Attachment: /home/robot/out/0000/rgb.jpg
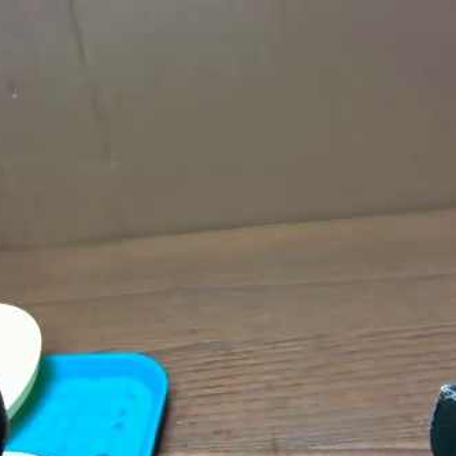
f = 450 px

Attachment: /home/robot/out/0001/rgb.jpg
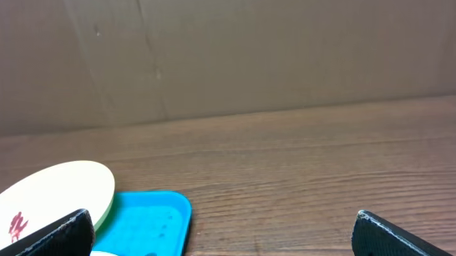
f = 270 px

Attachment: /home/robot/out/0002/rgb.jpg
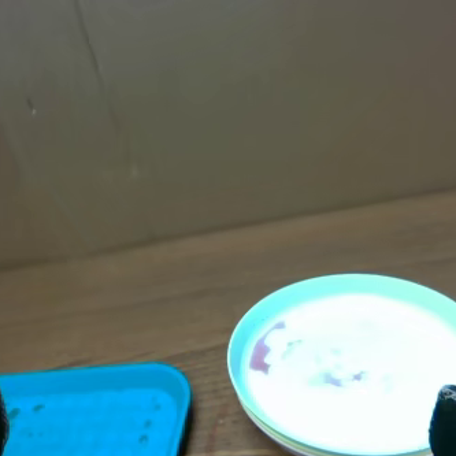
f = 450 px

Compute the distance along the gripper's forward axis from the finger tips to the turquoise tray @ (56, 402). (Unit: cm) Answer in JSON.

{"answer_cm": 21.9}

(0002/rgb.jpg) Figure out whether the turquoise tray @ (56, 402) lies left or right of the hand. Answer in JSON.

{"answer": "left"}

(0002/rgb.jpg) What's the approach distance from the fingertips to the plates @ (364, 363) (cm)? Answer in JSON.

{"answer_cm": 19.5}

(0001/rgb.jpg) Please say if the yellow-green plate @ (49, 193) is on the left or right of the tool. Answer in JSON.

{"answer": "left"}

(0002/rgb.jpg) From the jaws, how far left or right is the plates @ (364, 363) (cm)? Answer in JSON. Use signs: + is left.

{"left_cm": -11.0}

